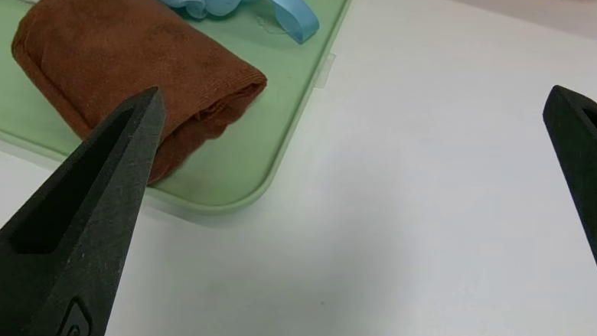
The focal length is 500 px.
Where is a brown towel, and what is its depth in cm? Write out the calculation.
Pixel: (106, 45)
Edge pixels: (32, 8), (216, 136)
Size in pixels = sqrt((216 - 32)**2 + (136 - 8)**2) = 224 px
Physical size ~ 12.2 cm
Distance = focal length * physical size / size in pixels = 500 * 12.2 / 224 = 27.2 cm
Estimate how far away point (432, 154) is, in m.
0.300
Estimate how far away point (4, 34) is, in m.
0.330
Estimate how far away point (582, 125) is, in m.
0.100
